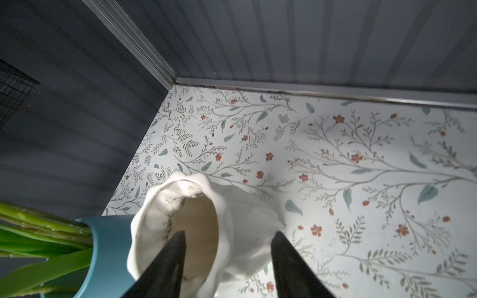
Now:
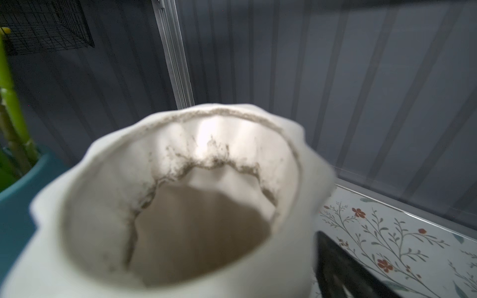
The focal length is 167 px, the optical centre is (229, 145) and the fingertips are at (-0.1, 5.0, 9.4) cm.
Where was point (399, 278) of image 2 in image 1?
[366, 164]
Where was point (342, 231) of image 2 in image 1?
[324, 142]
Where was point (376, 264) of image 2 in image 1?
[350, 159]
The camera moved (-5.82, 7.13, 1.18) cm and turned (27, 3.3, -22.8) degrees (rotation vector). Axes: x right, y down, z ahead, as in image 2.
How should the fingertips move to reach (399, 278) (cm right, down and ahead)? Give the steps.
Match in image 1: (366, 164)
Lens distortion: small
Without the rotation = (366, 164) rotated by (-27, -3.3, 22.8) degrees = (347, 318)
Shift in x = 347 - 399 = -52 px
Pixels from centre = 347 - 229 = 118 px
Depth = (focal length × move right - pixels from centre × move ahead) / shift = (167 × (-5.82) - 118 × 1.18) / (-52) = (-971.94 - 139.24) / (-52) = -1111.18 / (-52) = 21.4 cm
Right of the camera ≈ 21.8 cm
Down from the camera ≈ 16.0 cm
Offset = (right, down, depth) - fingertips = (21.8, 16.0, 21.4) - (-0.1, 5.0, 9.4) = (21.9, 11.0, 12.0) cm
Between the fingers? no
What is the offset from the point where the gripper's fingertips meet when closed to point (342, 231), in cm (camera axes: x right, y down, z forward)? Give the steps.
Match in image 1: (324, 142)
Lens distortion: small
Without the rotation = (324, 142) rotated by (-27, -3.3, 22.8) degrees = (302, 266)
Shift in x = 302 - 342 = -40 px
Pixels from centre = 302 - 229 = 73 px
Depth = (focal length × move right - pixels from centre × move ahead) / shift = (167 × (-5.82) - 73 × 1.18) / (-40) = (-971.94 - 86.14) / (-40) = -1058.08 / (-40) = 26.5 cm
Right of the camera ≈ 18.0 cm
Down from the camera ≈ 12.9 cm
Offset = (right, down, depth) - fingertips = (18.0, 12.9, 26.5) - (-0.1, 5.0, 9.4) = (18.1, 7.9, 17.1) cm
Between the fingers? no
